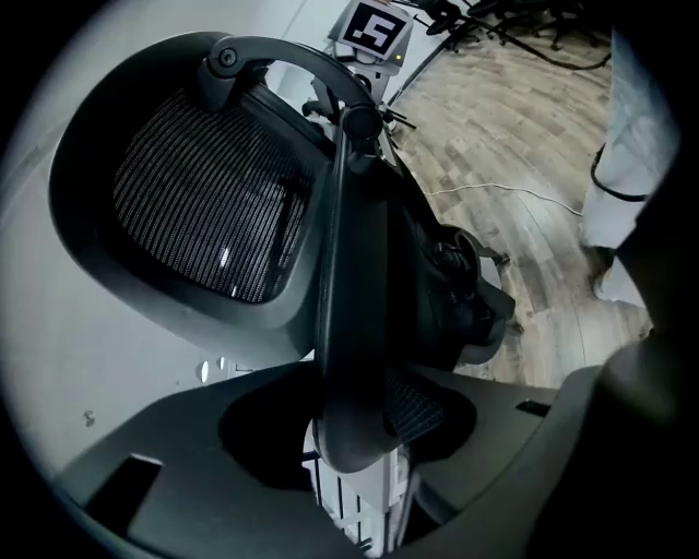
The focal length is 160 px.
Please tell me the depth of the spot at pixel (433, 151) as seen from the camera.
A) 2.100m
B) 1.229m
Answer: B) 1.229m
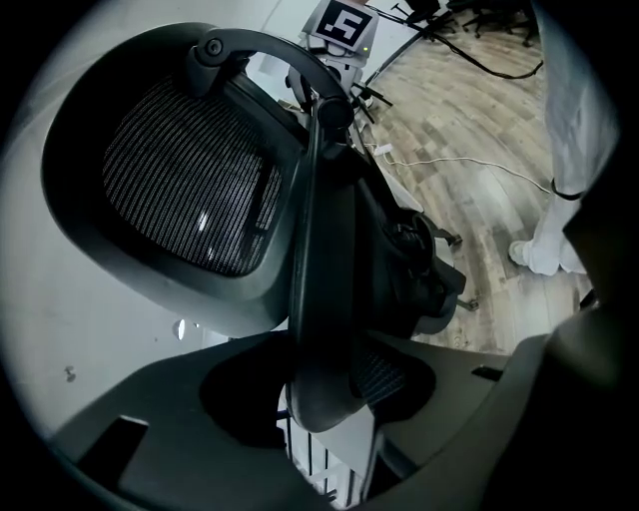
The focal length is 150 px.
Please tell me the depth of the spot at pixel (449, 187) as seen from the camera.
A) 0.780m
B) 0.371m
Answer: A) 0.780m
